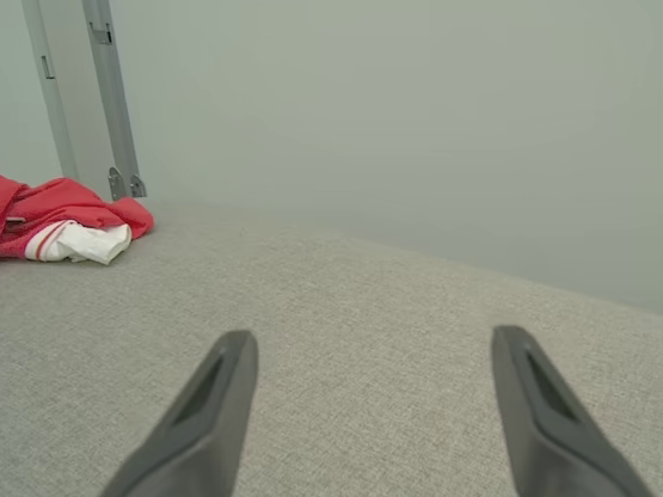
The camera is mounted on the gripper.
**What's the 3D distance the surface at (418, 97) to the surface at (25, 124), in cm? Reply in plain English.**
Measured in 3D, the distance from the surface at (418, 97) to the surface at (25, 124) is 64.5 centimeters.

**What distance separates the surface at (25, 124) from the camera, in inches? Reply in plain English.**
From the viewpoint of this photo, the surface at (25, 124) is 38.9 inches away.

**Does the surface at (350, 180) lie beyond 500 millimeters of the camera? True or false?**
true

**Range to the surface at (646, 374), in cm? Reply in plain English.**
Relative to the camera, the surface at (646, 374) sits at a depth of 33.0 centimeters.

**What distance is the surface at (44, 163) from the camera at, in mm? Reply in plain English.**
Along the camera's viewing axis, the surface at (44, 163) is 1027 millimeters out.

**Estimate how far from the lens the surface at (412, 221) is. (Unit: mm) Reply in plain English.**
Seen from the camera, the surface at (412, 221) lies at a depth of 862 millimeters.

